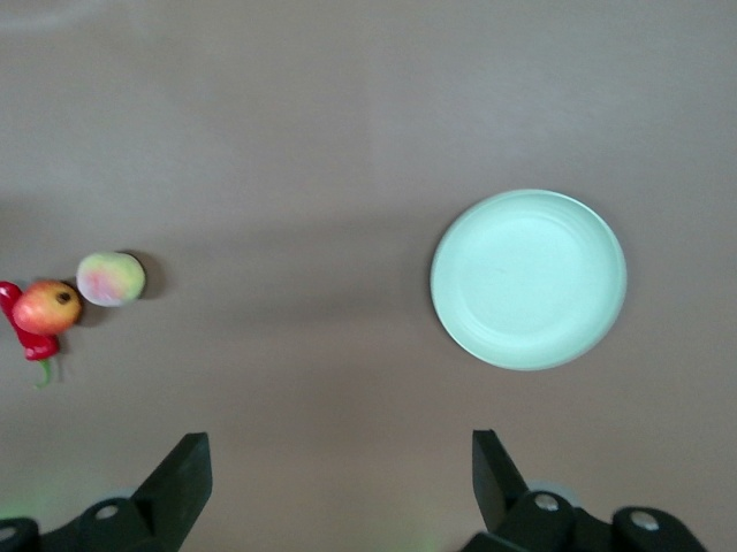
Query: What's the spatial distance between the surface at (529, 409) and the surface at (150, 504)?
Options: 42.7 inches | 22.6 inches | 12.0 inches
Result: 22.6 inches
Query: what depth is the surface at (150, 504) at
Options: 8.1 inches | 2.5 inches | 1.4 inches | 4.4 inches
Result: 4.4 inches
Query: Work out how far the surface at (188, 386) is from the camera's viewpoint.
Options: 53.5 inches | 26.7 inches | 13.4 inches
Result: 26.7 inches
